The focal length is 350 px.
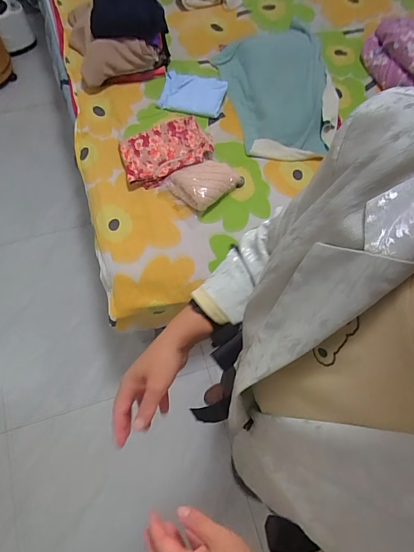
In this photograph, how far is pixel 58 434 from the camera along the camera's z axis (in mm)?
1375

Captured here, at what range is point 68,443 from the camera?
4.506 ft

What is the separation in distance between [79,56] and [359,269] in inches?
64.63

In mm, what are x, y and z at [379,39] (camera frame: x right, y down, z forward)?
(606, -831, 1229)

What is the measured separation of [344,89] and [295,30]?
27.7 centimetres

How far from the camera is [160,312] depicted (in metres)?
1.089

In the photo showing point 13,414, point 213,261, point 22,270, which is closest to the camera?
point 213,261

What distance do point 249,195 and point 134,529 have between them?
1.276 metres

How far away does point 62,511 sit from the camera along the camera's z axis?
1.303 meters

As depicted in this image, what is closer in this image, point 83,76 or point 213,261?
point 213,261

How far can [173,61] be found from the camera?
4.273 ft

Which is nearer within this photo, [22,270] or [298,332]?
[298,332]

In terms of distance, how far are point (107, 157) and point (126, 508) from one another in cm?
129.0

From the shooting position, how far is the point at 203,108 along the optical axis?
47.76 inches

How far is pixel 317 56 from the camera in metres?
1.283

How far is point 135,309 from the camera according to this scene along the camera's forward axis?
3.435ft

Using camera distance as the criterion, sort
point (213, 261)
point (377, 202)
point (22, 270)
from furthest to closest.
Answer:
point (22, 270), point (213, 261), point (377, 202)

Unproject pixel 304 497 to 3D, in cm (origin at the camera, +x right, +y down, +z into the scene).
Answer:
(8.5, 19.2, 30.3)

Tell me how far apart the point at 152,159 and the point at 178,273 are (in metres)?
0.409

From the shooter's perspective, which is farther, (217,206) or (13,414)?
(13,414)

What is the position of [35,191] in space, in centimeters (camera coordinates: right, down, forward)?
(-85.7, -42.1, 174.8)

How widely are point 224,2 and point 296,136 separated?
2.116 feet

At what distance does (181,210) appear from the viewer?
109.6cm
